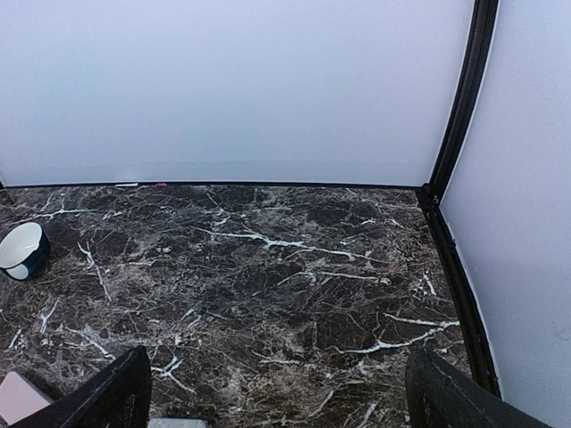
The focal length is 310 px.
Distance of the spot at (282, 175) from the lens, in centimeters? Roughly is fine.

Roughly 61 cm.

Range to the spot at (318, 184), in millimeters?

Roughly 620 mm.

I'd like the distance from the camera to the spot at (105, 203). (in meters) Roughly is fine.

Roughly 0.57 m.

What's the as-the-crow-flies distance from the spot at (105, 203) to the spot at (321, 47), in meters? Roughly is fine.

Roughly 0.51 m.

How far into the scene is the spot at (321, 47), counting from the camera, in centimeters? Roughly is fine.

Roughly 44 cm.

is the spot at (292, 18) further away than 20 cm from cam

Yes.

